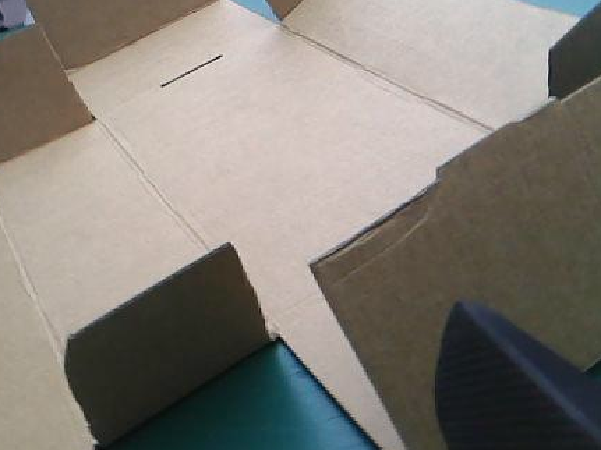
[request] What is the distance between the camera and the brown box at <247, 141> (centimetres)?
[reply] About 47.0 cm
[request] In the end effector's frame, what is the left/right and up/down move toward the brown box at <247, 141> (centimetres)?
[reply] Right: 2.8 cm and down: 7.8 cm
